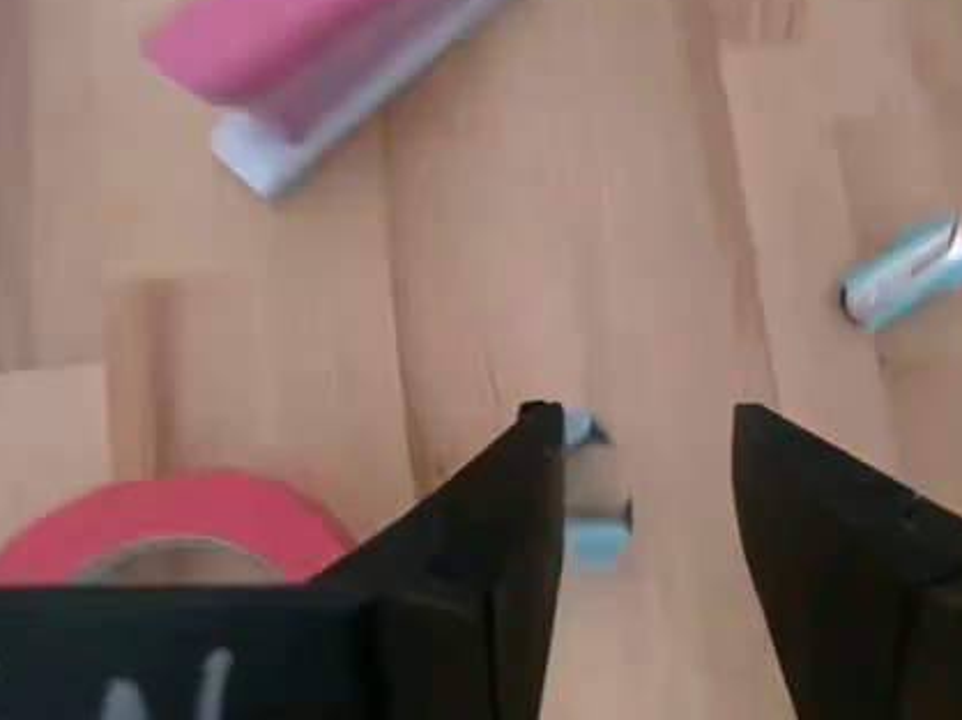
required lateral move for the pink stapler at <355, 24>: left
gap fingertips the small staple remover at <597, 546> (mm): 140
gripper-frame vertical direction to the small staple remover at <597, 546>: down
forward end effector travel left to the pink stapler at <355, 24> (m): 0.133
